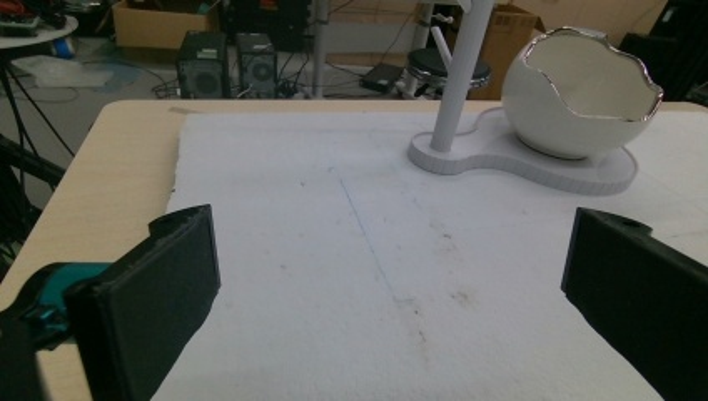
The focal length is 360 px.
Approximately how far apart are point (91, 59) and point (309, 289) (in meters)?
2.798

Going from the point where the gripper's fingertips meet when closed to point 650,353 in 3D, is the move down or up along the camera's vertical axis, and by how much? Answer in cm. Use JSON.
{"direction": "down", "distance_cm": 2.1}

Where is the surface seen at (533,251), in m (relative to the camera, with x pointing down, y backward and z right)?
(0.038, -0.269, 0.134)

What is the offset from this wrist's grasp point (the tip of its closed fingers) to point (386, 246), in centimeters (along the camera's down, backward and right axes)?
(2.5, -14.2, 1.3)

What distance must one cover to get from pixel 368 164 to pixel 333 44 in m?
2.207

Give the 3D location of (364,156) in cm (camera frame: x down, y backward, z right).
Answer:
(-4.3, -34.9, 1.0)

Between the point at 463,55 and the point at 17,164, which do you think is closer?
the point at 463,55

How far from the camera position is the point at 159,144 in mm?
359

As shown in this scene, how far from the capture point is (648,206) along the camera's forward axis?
34.0 centimetres

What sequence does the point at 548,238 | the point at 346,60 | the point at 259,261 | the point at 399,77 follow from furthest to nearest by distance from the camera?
the point at 346,60 → the point at 399,77 → the point at 548,238 → the point at 259,261

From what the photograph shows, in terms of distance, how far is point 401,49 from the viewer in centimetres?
237.8

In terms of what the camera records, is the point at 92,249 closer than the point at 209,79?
Yes

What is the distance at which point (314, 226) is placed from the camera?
0.862 ft

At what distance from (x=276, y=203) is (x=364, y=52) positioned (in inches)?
91.01

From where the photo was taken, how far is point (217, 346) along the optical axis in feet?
0.600

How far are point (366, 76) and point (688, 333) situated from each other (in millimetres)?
2313

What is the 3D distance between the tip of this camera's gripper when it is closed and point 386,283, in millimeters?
125

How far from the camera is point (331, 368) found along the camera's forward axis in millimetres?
181

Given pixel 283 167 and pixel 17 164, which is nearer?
pixel 283 167

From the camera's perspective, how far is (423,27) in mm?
2261

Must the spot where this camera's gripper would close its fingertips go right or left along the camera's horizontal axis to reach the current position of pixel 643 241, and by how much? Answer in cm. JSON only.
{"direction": "right", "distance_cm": 4.7}

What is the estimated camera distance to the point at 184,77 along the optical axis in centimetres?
140.8

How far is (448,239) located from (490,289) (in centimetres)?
4.8

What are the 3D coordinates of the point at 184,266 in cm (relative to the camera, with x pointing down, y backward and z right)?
(1.3, -7.3, -3.4)

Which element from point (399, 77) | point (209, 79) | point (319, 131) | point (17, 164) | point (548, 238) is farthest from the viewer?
point (399, 77)

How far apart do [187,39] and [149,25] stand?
0.856 m

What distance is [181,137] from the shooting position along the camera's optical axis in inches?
13.38
